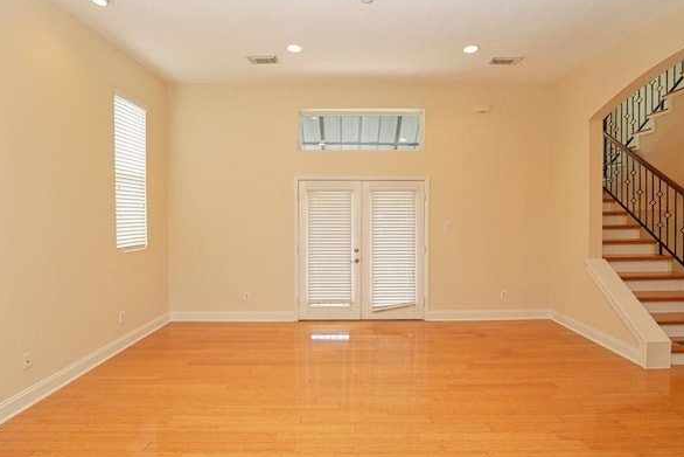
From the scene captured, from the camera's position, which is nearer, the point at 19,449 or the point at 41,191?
the point at 19,449

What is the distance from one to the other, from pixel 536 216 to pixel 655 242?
1.44 metres

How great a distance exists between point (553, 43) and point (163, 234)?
5240 millimetres

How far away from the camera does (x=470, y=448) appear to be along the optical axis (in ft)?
8.81

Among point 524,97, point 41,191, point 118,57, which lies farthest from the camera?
point 524,97

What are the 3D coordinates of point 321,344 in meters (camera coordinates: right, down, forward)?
(-0.23, 1.32, 4.89)

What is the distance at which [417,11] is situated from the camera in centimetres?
370

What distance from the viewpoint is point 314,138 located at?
5.99 metres

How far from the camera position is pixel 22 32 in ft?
10.7

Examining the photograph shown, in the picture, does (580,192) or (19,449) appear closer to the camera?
(19,449)

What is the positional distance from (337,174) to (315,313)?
1960 mm

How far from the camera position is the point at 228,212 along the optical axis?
5.91 meters

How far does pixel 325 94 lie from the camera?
5.84 m

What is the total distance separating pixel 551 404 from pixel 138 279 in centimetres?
448

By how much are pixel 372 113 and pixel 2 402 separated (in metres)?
4.92

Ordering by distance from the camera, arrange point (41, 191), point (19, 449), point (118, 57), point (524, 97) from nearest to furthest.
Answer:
point (19, 449)
point (41, 191)
point (118, 57)
point (524, 97)

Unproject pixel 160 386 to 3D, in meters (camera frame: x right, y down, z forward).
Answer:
(-1.56, 1.36, 3.72)

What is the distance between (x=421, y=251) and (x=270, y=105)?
2921mm

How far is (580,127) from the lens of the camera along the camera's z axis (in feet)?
16.9

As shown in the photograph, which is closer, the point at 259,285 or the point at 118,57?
the point at 118,57

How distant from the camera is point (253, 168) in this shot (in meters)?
5.90

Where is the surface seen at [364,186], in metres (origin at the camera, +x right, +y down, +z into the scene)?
(0.32, -0.58, 5.89)

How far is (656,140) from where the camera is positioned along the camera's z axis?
5.55 meters
